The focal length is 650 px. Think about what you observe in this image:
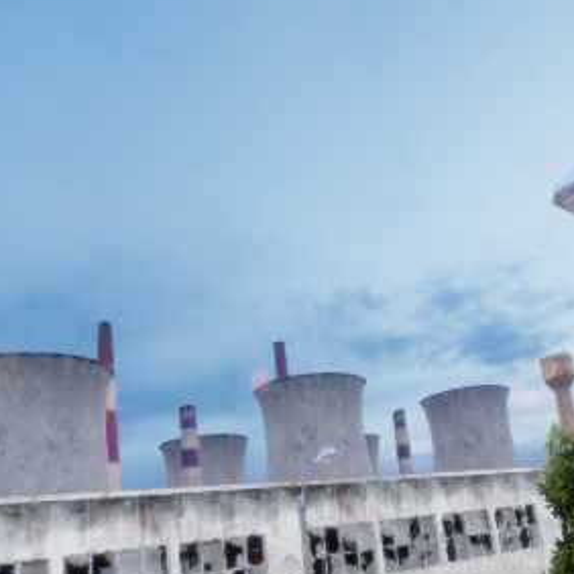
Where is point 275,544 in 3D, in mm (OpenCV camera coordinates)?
(-405, 11253, 27161)

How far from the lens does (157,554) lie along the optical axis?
3962cm

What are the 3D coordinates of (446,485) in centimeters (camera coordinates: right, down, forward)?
(862, 1086, 3289)

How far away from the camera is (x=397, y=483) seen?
31.4 meters

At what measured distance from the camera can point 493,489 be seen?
3438cm

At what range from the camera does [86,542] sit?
947 inches

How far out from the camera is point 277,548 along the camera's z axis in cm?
2713

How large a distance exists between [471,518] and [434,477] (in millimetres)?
27943

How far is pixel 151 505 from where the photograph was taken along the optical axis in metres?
25.6

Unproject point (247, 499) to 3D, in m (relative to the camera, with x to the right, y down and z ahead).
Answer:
(-1.56, 9.28, 27.45)

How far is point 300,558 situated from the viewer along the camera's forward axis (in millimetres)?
27390

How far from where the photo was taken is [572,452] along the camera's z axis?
14514 mm

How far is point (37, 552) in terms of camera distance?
23.2 metres
